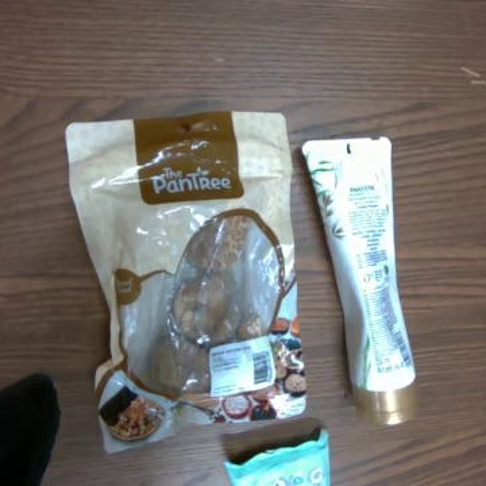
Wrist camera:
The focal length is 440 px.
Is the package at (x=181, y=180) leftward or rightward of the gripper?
Left
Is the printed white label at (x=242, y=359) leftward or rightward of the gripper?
Left
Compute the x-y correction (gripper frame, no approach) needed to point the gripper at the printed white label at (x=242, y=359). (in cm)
Left: 2.8 centimetres, down: 14.1 centimetres
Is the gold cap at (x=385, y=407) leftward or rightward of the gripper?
Right
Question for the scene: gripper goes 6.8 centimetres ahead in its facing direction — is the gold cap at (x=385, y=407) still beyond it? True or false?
True
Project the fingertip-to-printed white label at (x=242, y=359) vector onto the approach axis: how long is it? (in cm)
17.5 centimetres
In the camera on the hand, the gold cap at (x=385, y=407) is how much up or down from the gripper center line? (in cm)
Down: 16.8 centimetres
